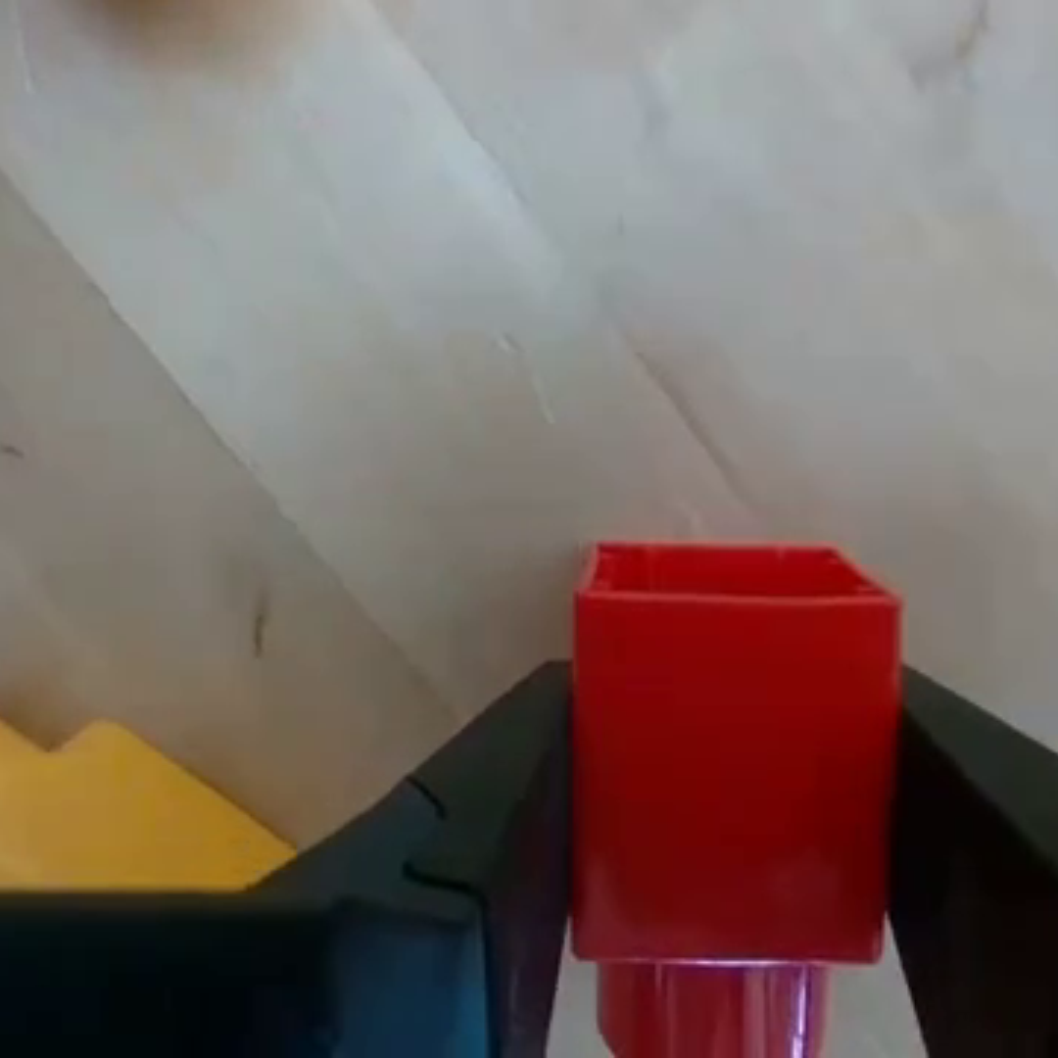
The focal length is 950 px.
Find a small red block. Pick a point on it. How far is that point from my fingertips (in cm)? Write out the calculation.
Where the fingertips would meet: at (723, 695), depth ≈ 10.9 cm
Small red block: at (739, 633), depth ≈ 8.8 cm
Ahead = object depth − fingertip depth = 8.8 − 10.9 = -2.1 cm
Right of the fingertips ≈ -0.1 cm
Down from the fingertips ≈ -0.9 cm
Straight-line distance = √(ahead² + right² + down²) = √((-2.1)² + (-0.1)² + (-0.9)²) = 2.3 cm
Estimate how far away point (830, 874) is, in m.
0.090
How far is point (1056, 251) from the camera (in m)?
0.120
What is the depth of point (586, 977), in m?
0.130
